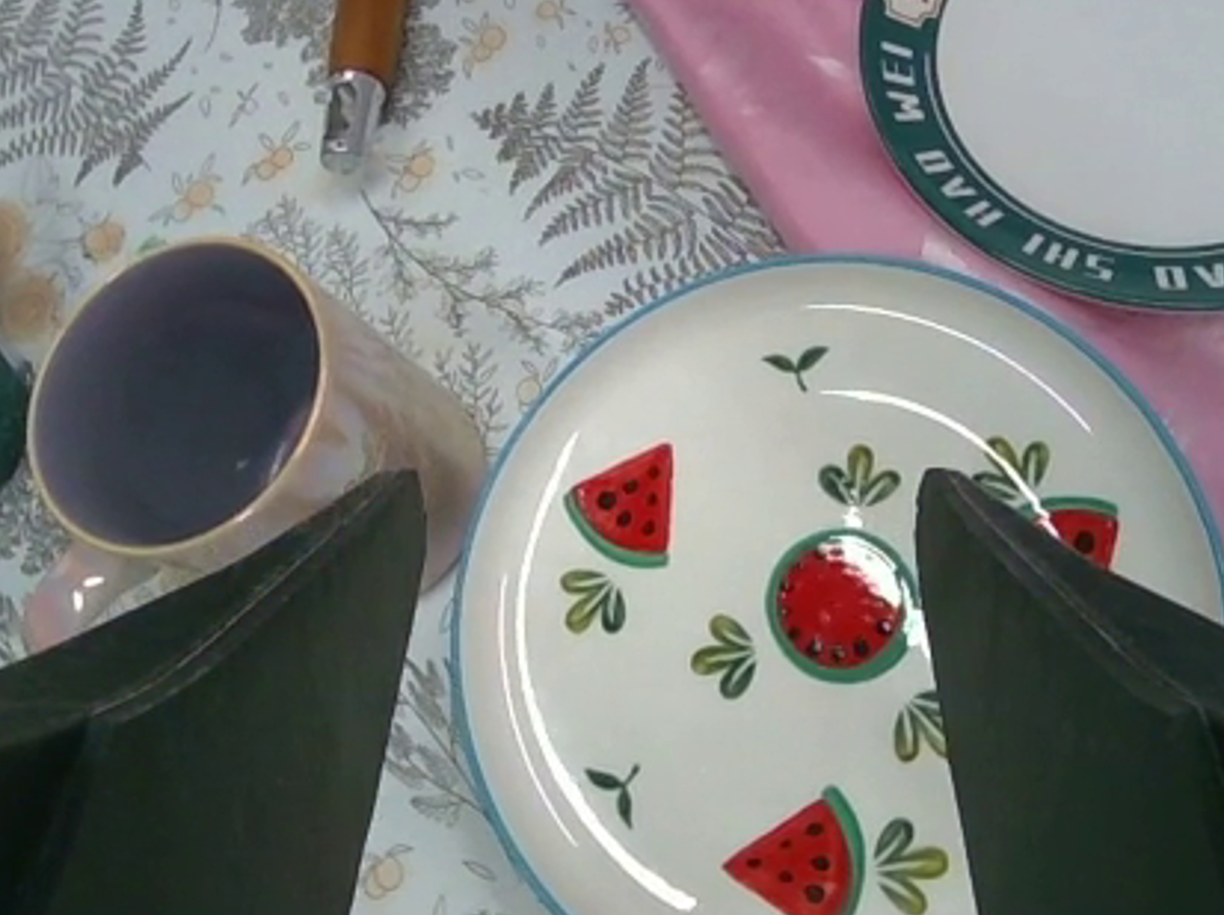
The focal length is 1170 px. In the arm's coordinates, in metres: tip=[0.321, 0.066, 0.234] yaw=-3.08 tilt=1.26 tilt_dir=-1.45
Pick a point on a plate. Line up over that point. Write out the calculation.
Plate: at (706, 724)
Where the gripper would land: (798, 668)
Gap right in the picture ≈ -0.025 m
Gap up in the picture ≈ -0.014 m
Picture right, in the arm's axes = (cos(yaw), sin(yaw)) = (cos(-3.08), sin(-3.08)) = (-0.998, -0.062)
Picture up, in the arm's axes = (-sin(yaw), cos(yaw)) = (0.062, -0.998)
Move = gap right · picture right + gap up · picture up = -0.025 · (-0.998, -0.062) + (-0.014) · (0.062, -0.998) = (0.024, 0.016) m
Goal = tip + move = (0.321, 0.066) + (0.024, 0.016) = (0.345, 0.082) m
Distance to move = √(0.024² + 0.016²) = 0.029 m
Already lined up (within 0.02 m)? 0.029 ≥ 0.02, so no
